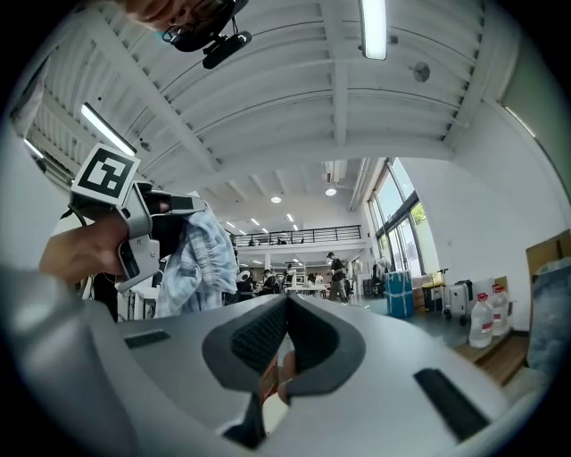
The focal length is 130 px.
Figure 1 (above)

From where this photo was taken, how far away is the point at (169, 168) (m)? 1.96 m
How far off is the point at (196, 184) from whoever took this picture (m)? 2.10 m
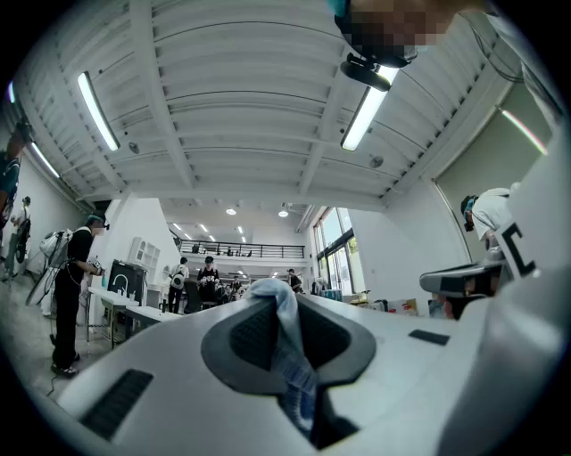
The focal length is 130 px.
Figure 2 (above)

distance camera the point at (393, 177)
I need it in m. 2.12 m
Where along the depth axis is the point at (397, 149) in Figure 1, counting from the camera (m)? 1.41 m
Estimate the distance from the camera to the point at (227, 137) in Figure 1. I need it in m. 1.61 m
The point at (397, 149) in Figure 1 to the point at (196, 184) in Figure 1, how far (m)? 3.26 m
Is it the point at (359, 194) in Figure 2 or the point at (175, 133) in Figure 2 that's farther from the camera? the point at (359, 194) in Figure 2
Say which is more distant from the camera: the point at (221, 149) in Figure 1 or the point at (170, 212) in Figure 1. the point at (221, 149) in Figure 1
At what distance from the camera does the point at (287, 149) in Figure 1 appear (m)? 1.75 m
